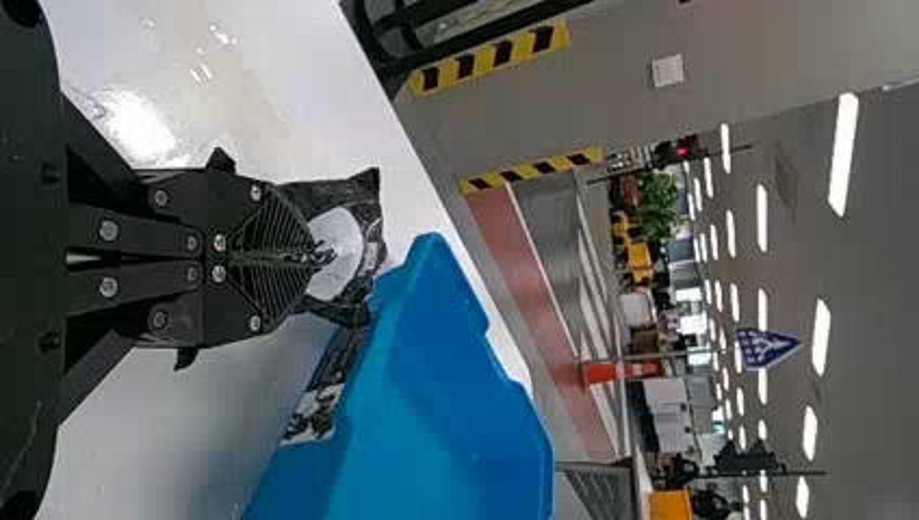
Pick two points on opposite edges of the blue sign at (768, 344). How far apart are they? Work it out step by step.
Real size ≈ 34.6 cm
Opposite edges: (768, 330), (768, 367)
Apparent size = 367 − 330 = 37 px
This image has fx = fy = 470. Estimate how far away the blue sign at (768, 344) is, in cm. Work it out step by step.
Distance = focal length × real size ÷ apparent size = 470 × 34.6 ÷ 37 = 439.5 cm
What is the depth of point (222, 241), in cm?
14.0
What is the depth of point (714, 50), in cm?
199.0
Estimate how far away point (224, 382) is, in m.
0.247
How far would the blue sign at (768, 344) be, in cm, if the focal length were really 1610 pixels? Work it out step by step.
Distance = focal length × real size ÷ apparent size = 1610 × 34.6 ÷ 37 = 1505.6 cm
